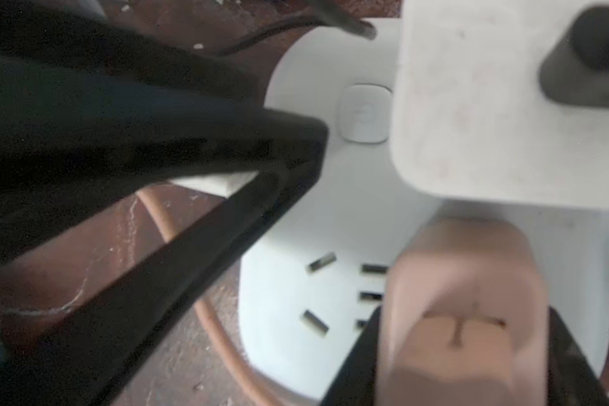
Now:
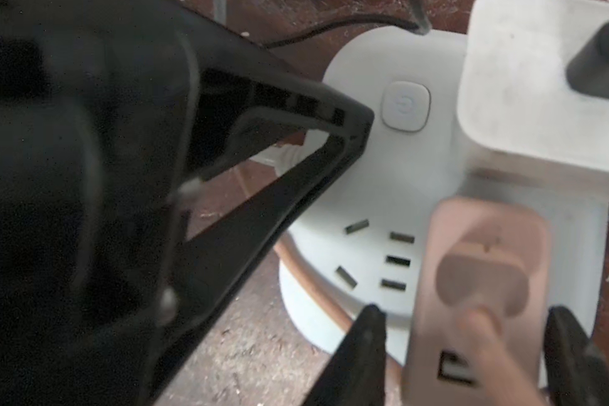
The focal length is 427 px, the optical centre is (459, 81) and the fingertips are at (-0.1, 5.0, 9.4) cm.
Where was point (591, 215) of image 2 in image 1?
[594, 238]
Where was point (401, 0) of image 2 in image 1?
out of view
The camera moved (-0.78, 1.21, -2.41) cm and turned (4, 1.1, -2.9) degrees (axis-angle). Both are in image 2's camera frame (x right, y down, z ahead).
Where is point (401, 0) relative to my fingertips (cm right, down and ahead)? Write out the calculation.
Same point in image 1: out of view, so can't triangulate
Depth by eye ≈ 17.8 cm
Right of the camera ≈ -2.4 cm
Down from the camera ≈ -3.2 cm
Offset = (right, down, depth) − fingertips = (-2.4, -3.2, 17.8) − (-0.1, 5.0, 9.4) = (-2.3, -8.2, 8.4) cm
Between the fingers? no
